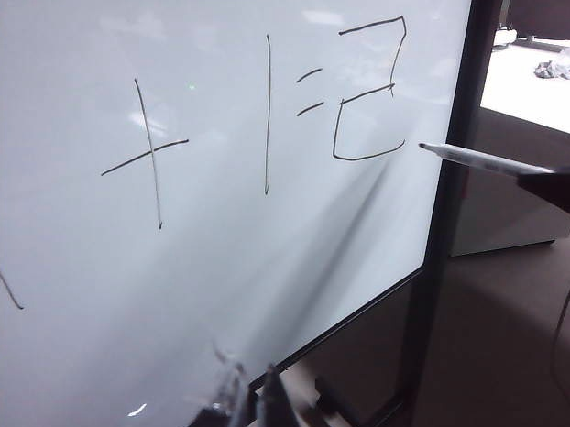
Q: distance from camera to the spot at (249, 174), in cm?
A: Depth: 34.0 cm.
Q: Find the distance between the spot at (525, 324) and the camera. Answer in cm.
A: Close to 130.5 cm.
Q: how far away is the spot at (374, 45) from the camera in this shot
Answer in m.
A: It's 0.370 m away.
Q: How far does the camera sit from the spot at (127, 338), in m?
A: 0.331 m.
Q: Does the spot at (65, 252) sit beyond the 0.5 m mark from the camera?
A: Nope
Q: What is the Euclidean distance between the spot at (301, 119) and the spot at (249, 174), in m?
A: roughly 0.065 m
